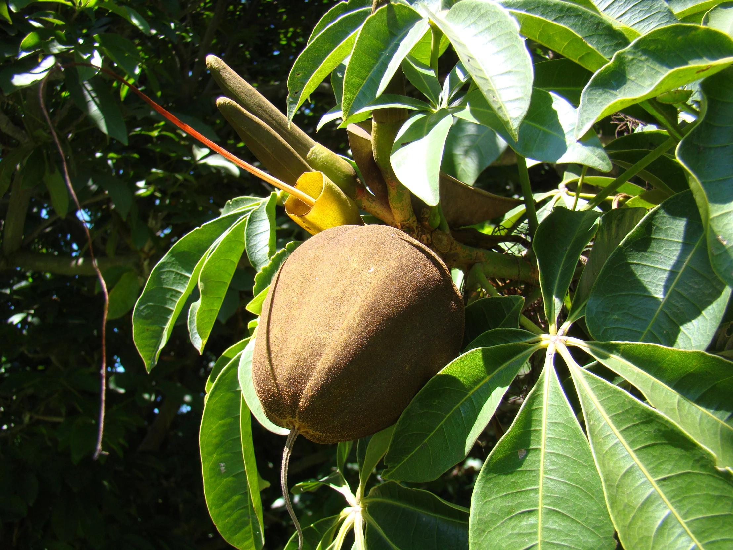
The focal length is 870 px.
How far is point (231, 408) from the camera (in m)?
0.593
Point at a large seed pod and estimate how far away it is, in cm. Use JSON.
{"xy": [353, 332], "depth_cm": 48.0}
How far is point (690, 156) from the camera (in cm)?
42.6
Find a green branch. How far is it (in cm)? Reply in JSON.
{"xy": [630, 173], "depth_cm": 55.9}
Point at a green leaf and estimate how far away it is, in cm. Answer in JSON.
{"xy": [452, 411], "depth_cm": 48.7}
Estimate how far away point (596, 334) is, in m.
0.477
